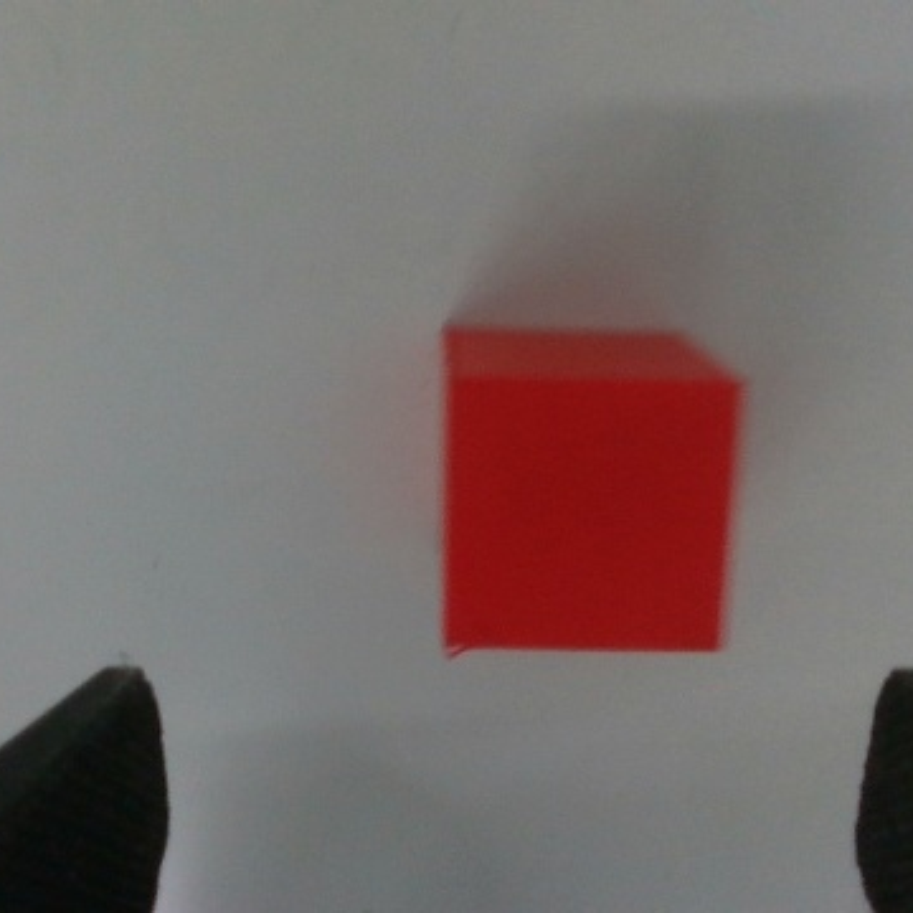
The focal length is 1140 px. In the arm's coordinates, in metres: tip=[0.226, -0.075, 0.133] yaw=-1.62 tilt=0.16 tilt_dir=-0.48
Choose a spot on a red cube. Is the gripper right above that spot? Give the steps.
Red cube: at (587, 490)
Going straight down, the gripper lands at: (459, 569)
Error right in the picture ≈ 0.020 m
Error up in the picture ≈ 0.014 m
Picture right, in the arm's axes = (cos(yaw), sin(yaw)) = (cos(-1.62), sin(-1.62)) = (-0.049, -0.999)
Picture up, in the arm's axes = (-sin(yaw), cos(yaw)) = (0.999, -0.049)
Move = error right × picture right + error up × picture up = 0.020 × (-0.049, -0.999) + 0.014 × (0.999, -0.049) = (0.013, -0.021) m
Goal = tip + move = (0.226, -0.075) + (0.013, -0.021) = (0.239, -0.096) m
Distance to move = √(0.013² + (-0.021)²) = 0.025 m
Lined up (within 0.02 m)? 0.025 ≥ 0.02, so no
